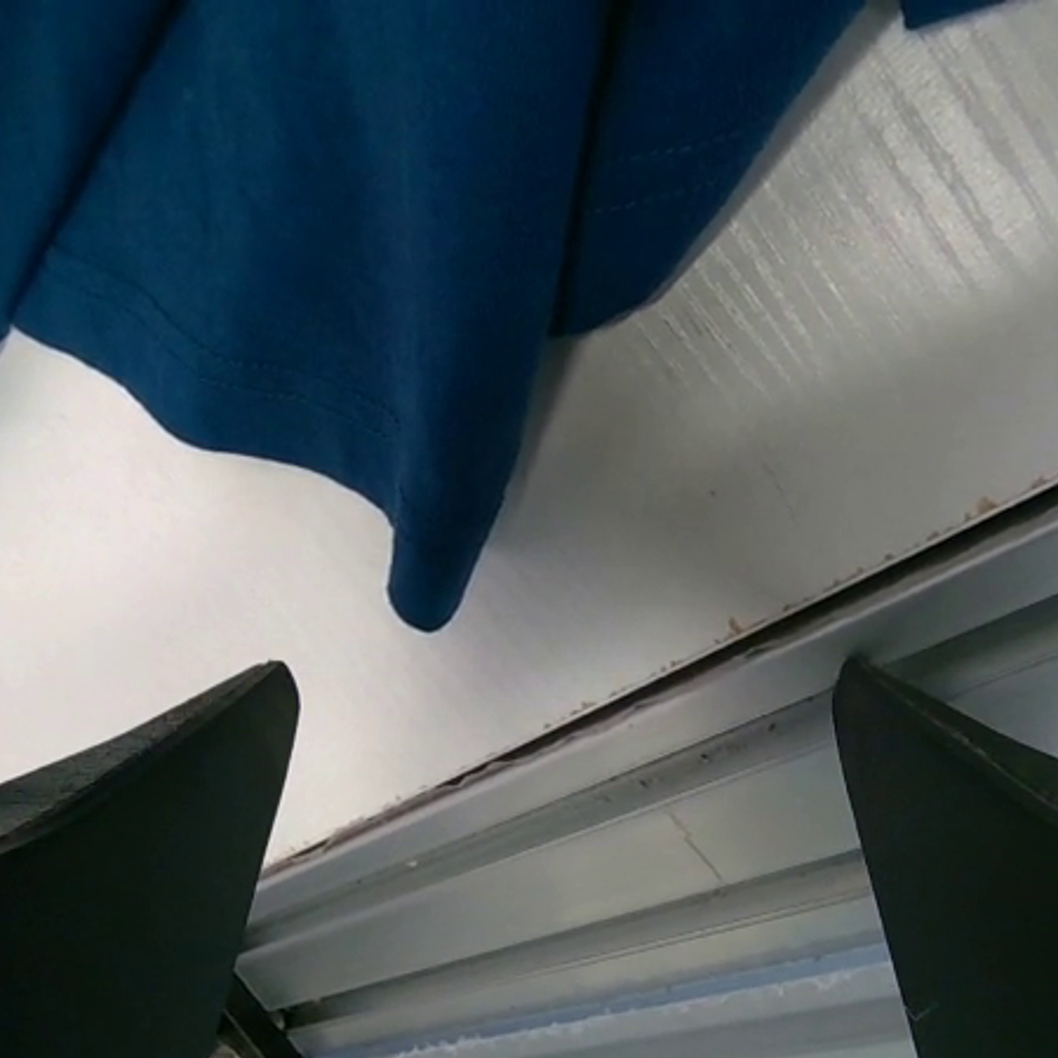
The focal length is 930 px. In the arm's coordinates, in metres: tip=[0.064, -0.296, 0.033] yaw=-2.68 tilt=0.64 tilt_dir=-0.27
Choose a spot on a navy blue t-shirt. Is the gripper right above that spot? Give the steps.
Navy blue t-shirt: at (316, 222)
Spot straight below the gripper: (621, 623)
Gap right in the image ~ -0.051 m
Gap up in the image ~ 0.067 m
Image right, in the arm's axes = (cos(yaw), sin(yaw)) = (cos(-2.68), sin(-2.68)) = (-0.895, -0.445)
Image up, in the arm's axes = (-sin(yaw), cos(yaw)) = (0.445, -0.895)
Move = gap right * image right + gap up * image up = -0.051 * (-0.895, -0.445) + 0.067 * (0.445, -0.895) = (0.075, -0.037) m
New position = tip + move = (0.064, -0.296) + (0.075, -0.037) = (0.139, -0.333) m
Distance to move = sqrt(0.075**2 + (-0.037)**2) = 0.084 m
Lined up (within 0.02 m)? 0.084 >= 0.02, so no
